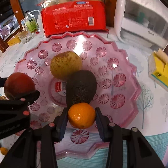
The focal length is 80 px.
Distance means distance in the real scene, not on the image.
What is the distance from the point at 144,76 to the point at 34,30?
2.133 feet

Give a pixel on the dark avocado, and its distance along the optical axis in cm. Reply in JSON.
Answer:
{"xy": [81, 87], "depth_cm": 12.5}

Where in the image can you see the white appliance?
(143,23)

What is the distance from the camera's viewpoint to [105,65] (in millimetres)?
175

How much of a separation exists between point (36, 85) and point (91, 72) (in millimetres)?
137

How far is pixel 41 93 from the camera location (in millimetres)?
171

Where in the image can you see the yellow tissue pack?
[162,72]

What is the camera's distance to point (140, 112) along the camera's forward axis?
0.150m

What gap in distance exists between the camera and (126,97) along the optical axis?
0.115m

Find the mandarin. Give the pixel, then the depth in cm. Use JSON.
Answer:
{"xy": [81, 117], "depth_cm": 9.3}

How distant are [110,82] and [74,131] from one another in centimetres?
11.5

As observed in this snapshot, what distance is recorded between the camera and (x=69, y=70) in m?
0.152

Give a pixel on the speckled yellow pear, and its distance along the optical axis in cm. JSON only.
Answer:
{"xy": [66, 64], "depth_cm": 14.6}

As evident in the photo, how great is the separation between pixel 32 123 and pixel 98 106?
13.0cm

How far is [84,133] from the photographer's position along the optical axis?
10.2cm

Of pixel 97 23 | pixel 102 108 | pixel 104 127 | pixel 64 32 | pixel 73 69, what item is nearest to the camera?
pixel 104 127

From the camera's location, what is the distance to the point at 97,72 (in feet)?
0.608

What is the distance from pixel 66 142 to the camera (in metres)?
0.089

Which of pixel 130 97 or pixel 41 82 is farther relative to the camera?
pixel 41 82

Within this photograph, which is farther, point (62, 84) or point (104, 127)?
point (62, 84)

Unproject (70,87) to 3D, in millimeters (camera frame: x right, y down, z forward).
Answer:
(-22, 6, 130)

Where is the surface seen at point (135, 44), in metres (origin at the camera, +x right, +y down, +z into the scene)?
(0.221, -0.174, 0.257)
